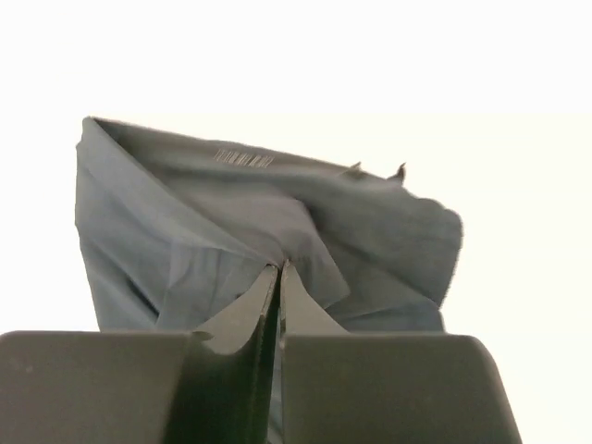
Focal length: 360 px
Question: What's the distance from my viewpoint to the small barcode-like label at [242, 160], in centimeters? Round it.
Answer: Approx. 25 cm

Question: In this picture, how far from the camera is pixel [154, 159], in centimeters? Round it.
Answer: Approx. 25 cm

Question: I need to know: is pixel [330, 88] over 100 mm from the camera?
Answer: Yep

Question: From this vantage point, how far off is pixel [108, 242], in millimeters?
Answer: Approx. 264 mm

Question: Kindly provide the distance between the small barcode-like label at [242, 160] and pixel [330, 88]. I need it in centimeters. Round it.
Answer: Approx. 8 cm

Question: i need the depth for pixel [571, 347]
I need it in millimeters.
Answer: Approx. 265 mm

